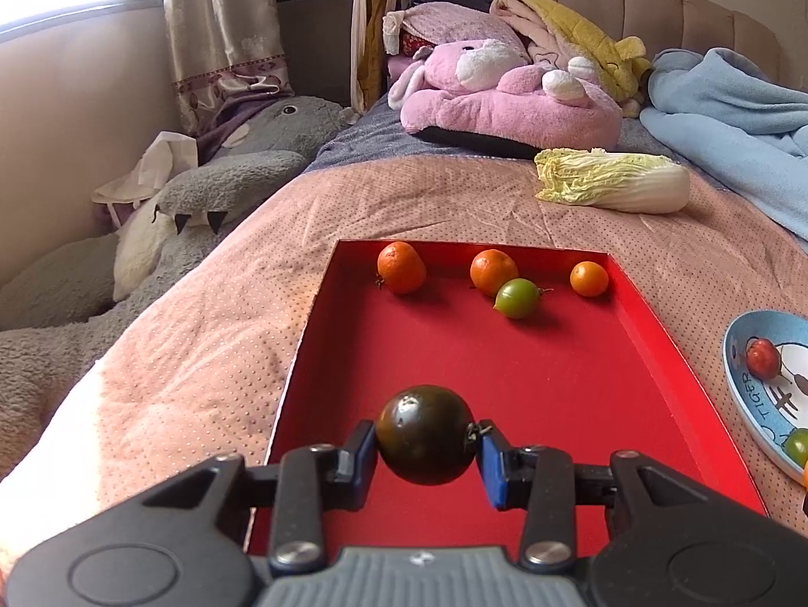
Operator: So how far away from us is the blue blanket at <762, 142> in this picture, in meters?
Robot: 0.489 meters.
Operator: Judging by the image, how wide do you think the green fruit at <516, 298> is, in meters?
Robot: 0.031 meters.
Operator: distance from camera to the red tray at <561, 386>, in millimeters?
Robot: 266 millimeters.
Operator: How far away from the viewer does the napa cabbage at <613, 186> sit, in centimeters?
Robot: 46.7 centimeters.
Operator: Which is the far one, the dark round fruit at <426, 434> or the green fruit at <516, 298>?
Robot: The green fruit.
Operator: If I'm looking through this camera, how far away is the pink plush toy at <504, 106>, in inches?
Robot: 22.3 inches.
